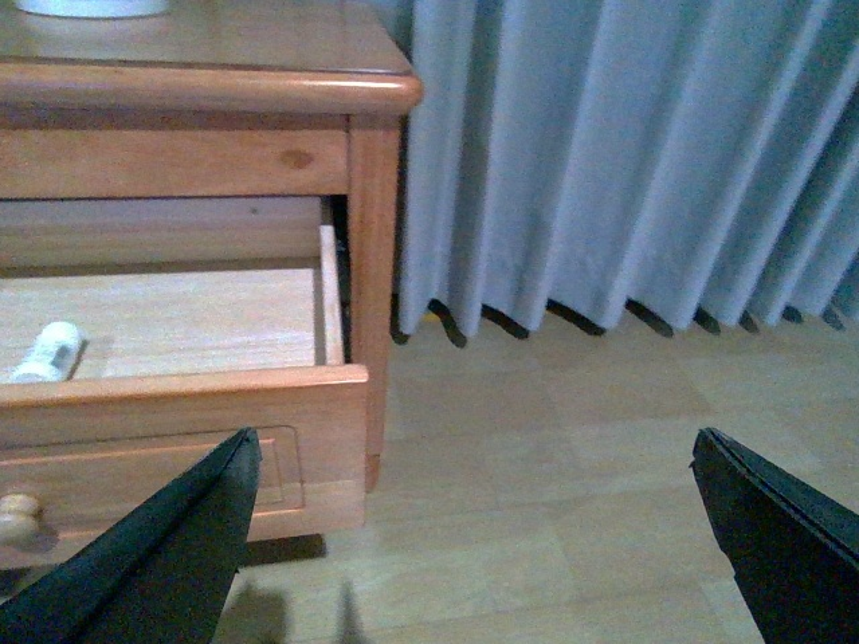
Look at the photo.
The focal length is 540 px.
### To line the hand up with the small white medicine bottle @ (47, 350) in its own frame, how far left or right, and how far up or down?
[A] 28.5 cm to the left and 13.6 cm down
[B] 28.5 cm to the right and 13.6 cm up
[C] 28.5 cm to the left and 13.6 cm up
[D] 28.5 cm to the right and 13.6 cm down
[A]

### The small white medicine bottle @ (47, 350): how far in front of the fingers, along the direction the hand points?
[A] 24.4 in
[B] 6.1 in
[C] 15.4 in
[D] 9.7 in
[D]

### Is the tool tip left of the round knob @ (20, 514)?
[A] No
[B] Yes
[A]

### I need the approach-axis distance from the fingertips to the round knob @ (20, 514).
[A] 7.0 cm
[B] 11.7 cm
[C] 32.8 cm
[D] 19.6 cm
[B]

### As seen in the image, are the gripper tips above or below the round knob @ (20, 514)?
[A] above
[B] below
[A]

